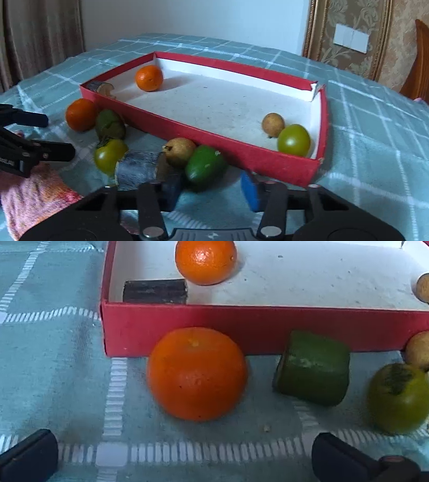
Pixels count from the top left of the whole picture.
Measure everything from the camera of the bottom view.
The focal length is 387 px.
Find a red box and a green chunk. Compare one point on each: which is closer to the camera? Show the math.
Red box: at (300, 322), depth: about 19.5 cm
Green chunk: at (311, 366), depth: about 17.0 cm
Depths: 17.0 < 19.5
Closer to the camera: green chunk
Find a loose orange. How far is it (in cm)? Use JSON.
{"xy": [196, 374], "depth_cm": 15.6}
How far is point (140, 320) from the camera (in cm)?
18.7
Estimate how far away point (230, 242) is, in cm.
25.9
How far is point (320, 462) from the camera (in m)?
0.13
